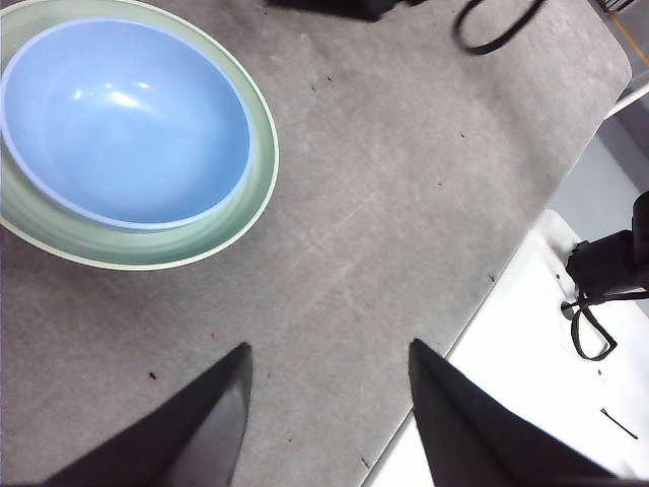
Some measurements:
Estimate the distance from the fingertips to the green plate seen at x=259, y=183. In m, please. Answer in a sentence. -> The distance separating the green plate seen at x=259, y=183 from the fingertips is 0.212 m.
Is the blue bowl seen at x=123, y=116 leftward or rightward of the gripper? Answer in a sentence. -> The lateral correction needed for the blue bowl seen at x=123, y=116 is to the left.
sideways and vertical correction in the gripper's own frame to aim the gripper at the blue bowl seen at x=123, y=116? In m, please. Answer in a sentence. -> The in-plane displacement from the gripper axis to the blue bowl seen at x=123, y=116 amounts to 0.141 m to the left and 0.043 m up.
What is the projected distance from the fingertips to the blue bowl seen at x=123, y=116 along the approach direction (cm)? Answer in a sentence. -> The blue bowl seen at x=123, y=116 lies ahead of the gripper tips, along the gripper axis, by 21.6 cm.
